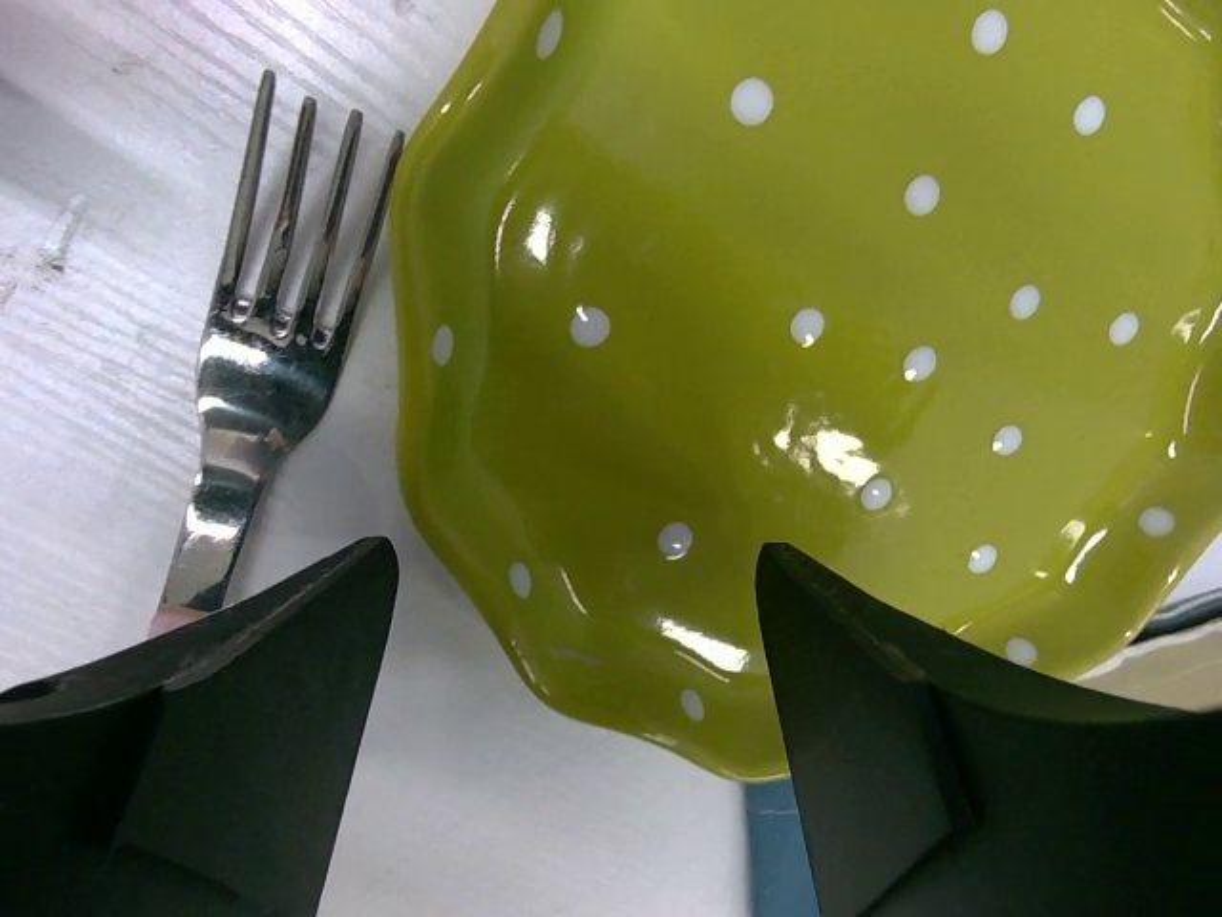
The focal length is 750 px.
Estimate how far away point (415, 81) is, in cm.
12.5
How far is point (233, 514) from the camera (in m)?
0.143
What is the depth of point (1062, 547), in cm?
18.3
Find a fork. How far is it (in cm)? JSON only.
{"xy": [273, 354], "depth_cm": 13.4}
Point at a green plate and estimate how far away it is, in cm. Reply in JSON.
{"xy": [850, 281], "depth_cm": 14.8}
